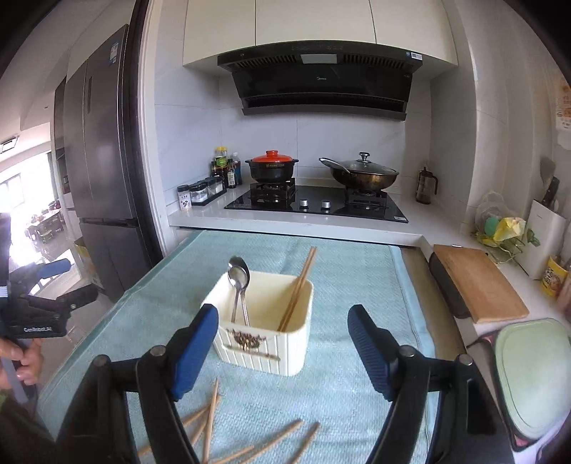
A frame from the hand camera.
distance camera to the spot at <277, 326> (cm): 41.4
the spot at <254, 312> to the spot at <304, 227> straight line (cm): 42.5
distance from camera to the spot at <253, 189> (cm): 102.0
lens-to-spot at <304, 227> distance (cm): 76.2
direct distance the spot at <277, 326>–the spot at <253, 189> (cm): 75.4
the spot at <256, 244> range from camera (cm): 74.6
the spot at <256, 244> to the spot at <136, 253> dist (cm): 73.0
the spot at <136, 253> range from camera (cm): 98.5
